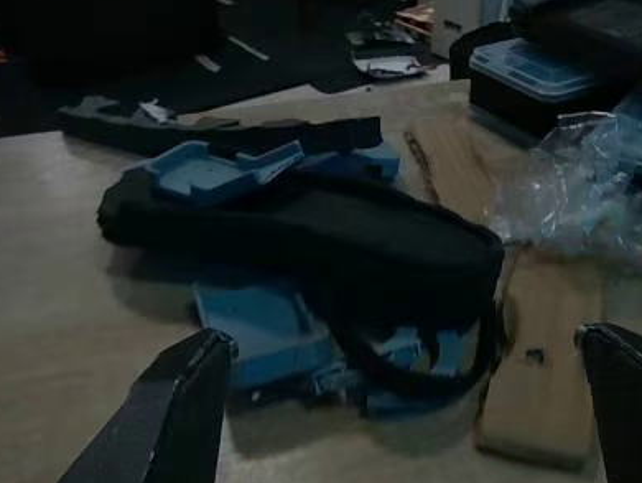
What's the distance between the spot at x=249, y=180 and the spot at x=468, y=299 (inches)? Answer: 4.9in
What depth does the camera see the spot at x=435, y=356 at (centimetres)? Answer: 27.2cm
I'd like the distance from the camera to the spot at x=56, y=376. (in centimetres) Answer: 29.3cm
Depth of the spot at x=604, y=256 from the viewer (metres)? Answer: 0.319m
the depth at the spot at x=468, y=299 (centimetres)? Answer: 28.1cm
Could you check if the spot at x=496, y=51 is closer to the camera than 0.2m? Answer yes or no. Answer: no
